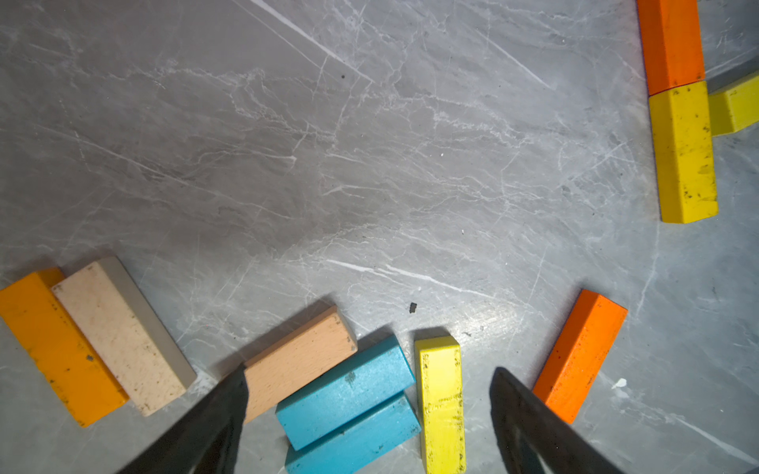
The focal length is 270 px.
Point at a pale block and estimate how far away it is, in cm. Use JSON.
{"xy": [119, 332], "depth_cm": 15.5}
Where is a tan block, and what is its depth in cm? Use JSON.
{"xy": [299, 356], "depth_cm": 16.8}
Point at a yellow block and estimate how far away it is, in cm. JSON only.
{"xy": [439, 401], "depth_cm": 18.3}
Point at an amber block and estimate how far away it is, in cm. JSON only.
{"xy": [58, 344], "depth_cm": 15.2}
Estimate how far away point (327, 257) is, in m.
0.179
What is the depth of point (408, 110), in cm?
17.8
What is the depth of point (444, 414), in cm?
18.4
